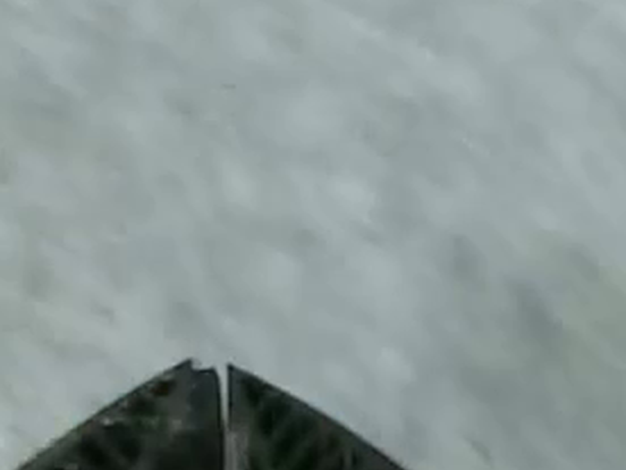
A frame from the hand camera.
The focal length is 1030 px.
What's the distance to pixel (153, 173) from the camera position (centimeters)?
23.9
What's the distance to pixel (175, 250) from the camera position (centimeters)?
24.0
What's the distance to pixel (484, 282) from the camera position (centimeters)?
25.6
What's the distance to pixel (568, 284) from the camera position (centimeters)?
26.1
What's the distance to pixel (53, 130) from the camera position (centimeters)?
23.4
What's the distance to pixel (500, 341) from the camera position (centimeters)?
25.7
